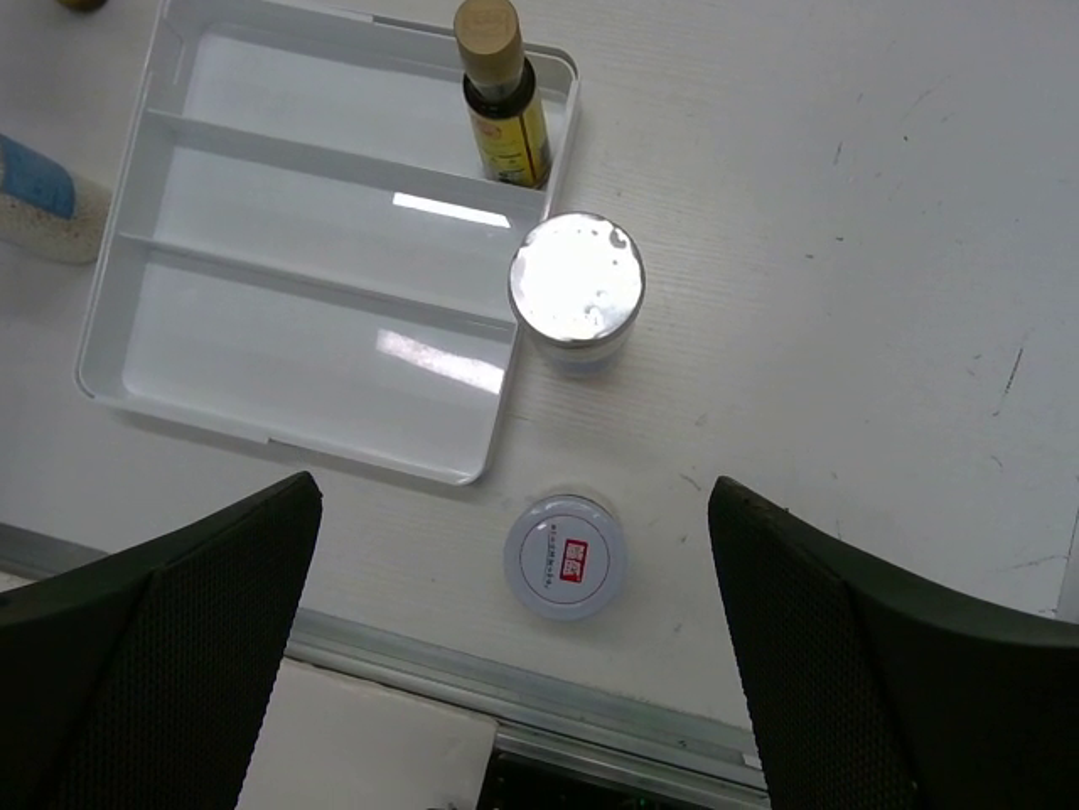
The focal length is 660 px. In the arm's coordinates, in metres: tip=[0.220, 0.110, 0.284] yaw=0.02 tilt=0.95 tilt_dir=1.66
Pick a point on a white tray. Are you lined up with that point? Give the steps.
White tray: pixel (304, 321)
Spot straight below the gripper: (569, 467)
Error right in the image ≈ -0.176 m
Error up in the image ≈ 0.094 m
Image right, in the arm's axes = (cos(yaw), sin(yaw)) = (cos(0.02), sin(0.02)) = (1.000, 0.020)
Image up, in the arm's axes = (-sin(yaw), cos(yaw)) = (-0.020, 1.000)
Move = error right * image right + error up * image up = -0.176 * (1.000, 0.020) + 0.094 * (-0.020, 1.000) = (-0.178, 0.090) m
New position = tip + move = (0.220, 0.110) + (-0.178, 0.090) = (0.042, 0.200) m
Distance to move = sqrt((-0.178)^2 + 0.090^2) = 0.199 m
Lined up (within 0.02 m)? 0.199 >= 0.02, so no
